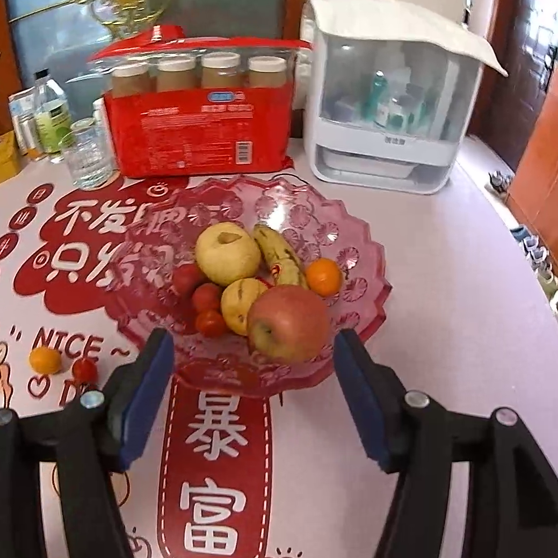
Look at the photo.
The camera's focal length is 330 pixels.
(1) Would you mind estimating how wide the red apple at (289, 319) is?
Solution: 7 cm.
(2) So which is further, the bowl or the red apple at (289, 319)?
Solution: The bowl.
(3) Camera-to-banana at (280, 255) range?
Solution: 34 cm.
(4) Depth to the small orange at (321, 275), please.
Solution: 31 cm.
